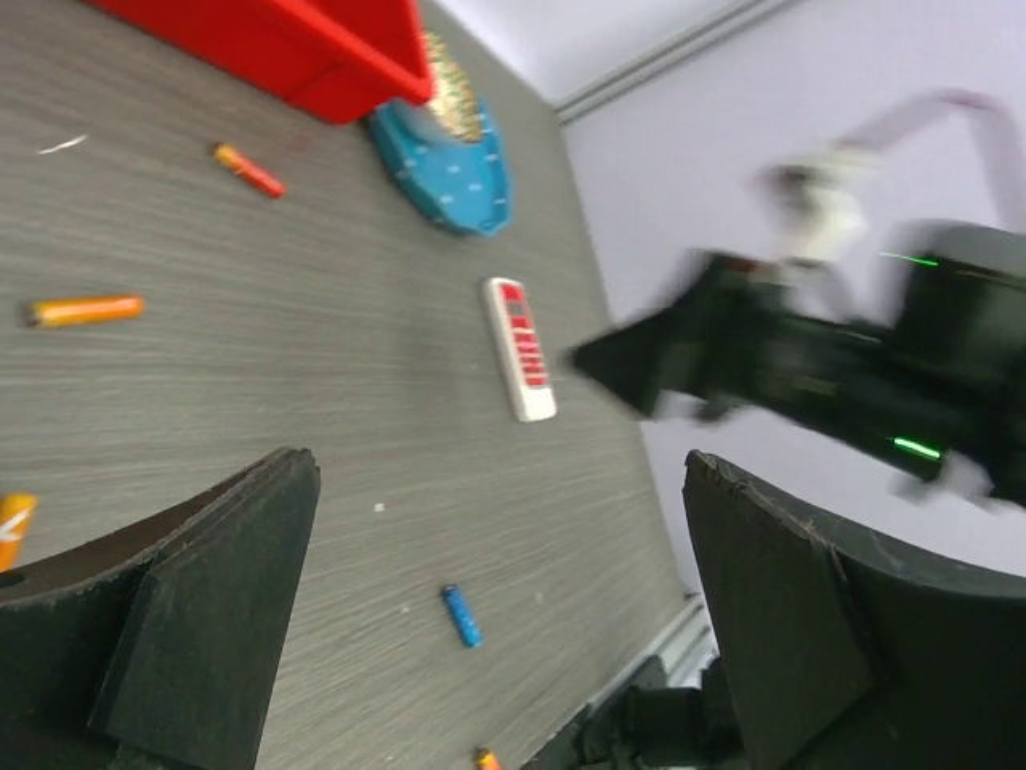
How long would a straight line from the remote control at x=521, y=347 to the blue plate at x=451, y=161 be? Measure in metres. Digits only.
0.179
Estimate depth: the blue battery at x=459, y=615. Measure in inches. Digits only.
15.9
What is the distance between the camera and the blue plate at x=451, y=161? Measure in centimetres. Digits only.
56.4
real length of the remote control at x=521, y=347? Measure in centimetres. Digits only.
13.4
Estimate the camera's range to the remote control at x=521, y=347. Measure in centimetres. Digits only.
57.1
